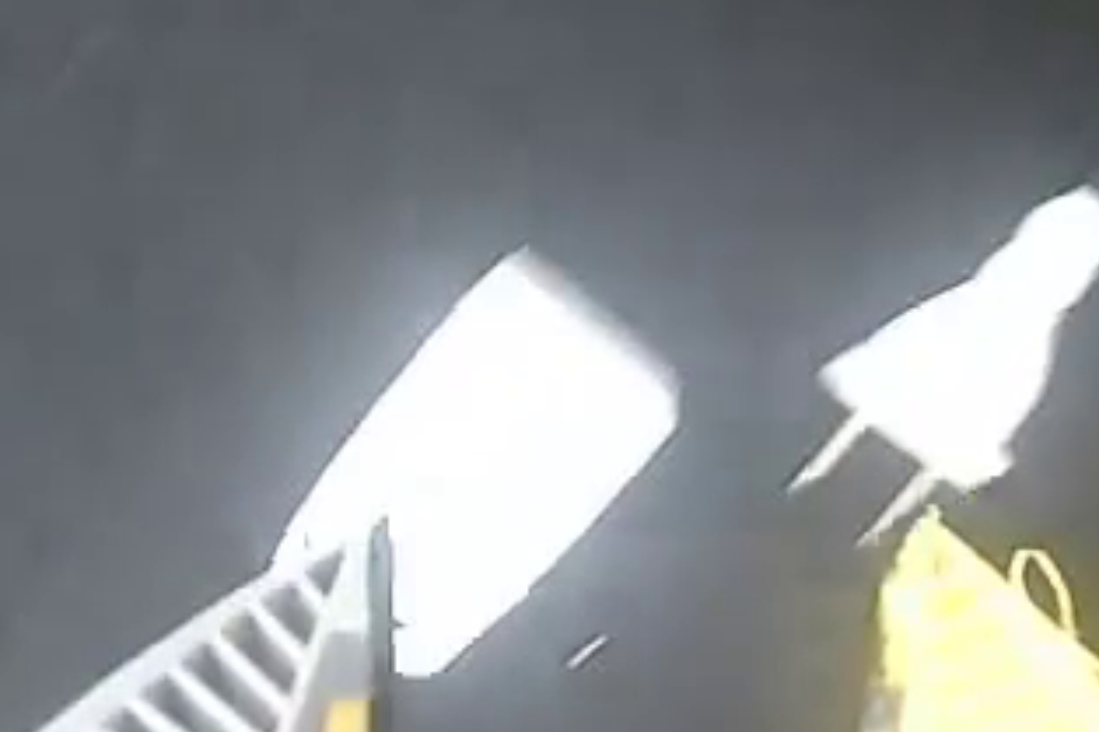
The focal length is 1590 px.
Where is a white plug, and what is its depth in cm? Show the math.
Position in the image: (946, 380)
Opposite edges: (923, 301), (1019, 430)
Size in pixels = √((1019 - 923)² + (430 - 301)²) = 161 px
True size ≈ 2.3 cm
Distance from the camera = focal length · true size / size in pixels = 1590 · 2.3 / 161 = 22.7 cm
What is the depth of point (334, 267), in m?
0.218
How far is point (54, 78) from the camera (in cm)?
21.3
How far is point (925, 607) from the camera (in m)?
0.110
